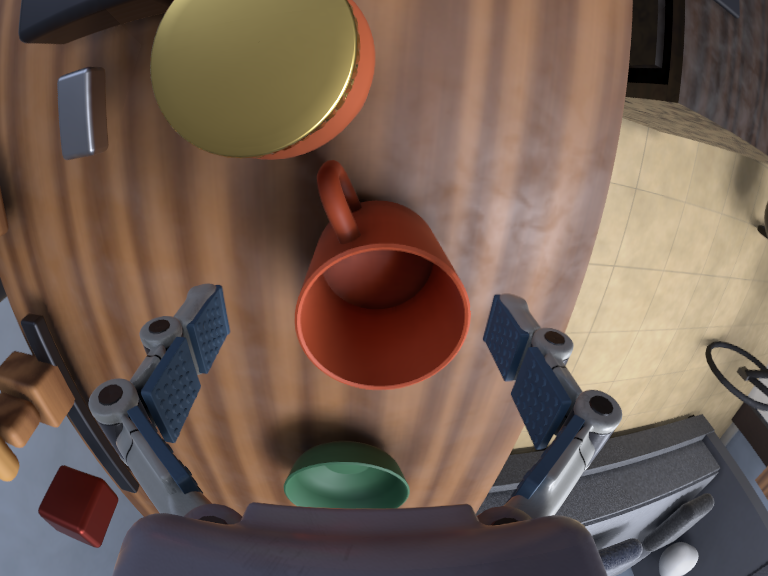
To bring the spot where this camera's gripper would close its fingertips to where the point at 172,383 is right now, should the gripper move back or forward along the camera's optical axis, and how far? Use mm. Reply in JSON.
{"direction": "back", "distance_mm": 50}

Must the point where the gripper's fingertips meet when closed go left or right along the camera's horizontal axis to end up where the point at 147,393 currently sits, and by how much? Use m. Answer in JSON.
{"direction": "left", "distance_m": 0.052}

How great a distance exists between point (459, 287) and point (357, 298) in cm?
10.9

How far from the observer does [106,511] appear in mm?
268

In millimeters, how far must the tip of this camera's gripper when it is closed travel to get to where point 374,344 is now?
98

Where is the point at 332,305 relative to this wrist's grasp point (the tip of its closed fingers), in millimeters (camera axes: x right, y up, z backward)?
(-25, -2, -106)

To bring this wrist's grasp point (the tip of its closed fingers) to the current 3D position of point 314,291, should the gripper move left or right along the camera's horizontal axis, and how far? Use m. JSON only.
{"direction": "left", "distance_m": 0.033}

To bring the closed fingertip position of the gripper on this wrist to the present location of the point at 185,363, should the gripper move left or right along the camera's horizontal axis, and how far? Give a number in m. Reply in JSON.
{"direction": "left", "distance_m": 0.051}

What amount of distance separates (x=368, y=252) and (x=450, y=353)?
0.309 feet

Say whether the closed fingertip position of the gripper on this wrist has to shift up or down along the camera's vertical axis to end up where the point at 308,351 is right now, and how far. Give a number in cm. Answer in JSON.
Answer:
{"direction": "down", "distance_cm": 2.4}

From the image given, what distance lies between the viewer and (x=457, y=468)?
39.5 centimetres

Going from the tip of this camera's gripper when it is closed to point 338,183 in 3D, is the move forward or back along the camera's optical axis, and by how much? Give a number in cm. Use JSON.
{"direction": "forward", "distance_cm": 2.2}

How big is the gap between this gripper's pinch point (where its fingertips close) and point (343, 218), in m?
0.048

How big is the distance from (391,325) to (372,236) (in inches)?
3.83

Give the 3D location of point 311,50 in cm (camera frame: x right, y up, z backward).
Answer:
(-2.0, 6.5, -8.2)

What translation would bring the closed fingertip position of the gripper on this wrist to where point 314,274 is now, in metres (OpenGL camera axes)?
(-0.022, 0.016, -0.024)

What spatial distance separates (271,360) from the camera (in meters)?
0.297

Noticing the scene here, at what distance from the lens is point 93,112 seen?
12.8 cm

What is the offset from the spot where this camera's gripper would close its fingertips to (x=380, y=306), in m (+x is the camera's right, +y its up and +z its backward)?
(0.008, -0.004, -0.129)

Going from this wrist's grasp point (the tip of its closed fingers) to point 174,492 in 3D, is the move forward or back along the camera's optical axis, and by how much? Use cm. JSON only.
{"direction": "back", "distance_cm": 8.1}
